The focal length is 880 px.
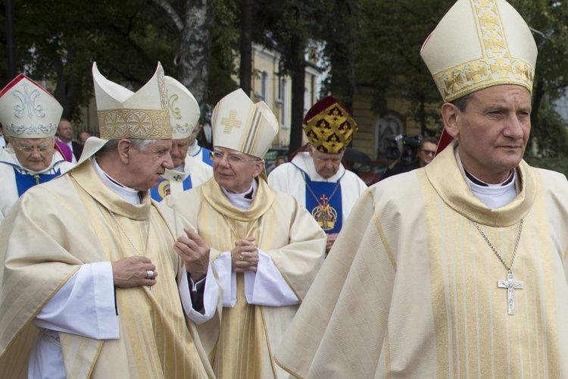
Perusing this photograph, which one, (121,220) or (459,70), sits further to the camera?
(121,220)

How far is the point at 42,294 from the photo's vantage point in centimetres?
411

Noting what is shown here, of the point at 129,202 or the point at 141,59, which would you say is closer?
the point at 129,202

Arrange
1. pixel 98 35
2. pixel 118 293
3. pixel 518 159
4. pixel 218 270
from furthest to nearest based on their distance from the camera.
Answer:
1. pixel 98 35
2. pixel 218 270
3. pixel 118 293
4. pixel 518 159

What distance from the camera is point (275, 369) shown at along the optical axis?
559 centimetres

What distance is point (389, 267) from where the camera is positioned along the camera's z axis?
3.33 metres

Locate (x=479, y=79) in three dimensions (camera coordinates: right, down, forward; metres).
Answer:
(0.73, -0.41, 3.28)

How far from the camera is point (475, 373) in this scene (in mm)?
3145

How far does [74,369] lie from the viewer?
4.12m

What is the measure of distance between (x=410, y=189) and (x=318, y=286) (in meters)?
0.59

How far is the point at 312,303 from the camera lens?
3627 mm

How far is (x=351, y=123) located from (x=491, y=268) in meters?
4.48

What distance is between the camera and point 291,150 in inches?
829

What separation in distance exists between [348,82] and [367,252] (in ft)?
62.0

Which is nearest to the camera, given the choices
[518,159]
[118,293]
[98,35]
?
[518,159]

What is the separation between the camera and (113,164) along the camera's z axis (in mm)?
4523

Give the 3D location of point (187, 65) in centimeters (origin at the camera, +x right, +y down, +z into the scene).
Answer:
(-135, -173, 1228)

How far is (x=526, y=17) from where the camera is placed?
1491 cm

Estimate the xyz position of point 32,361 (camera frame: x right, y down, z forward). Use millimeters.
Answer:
(-1260, 862, 4387)

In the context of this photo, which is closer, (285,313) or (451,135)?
(451,135)

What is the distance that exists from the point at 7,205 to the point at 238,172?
205 cm

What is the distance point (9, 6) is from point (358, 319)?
34.1 ft

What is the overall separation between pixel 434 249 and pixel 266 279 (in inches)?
95.1
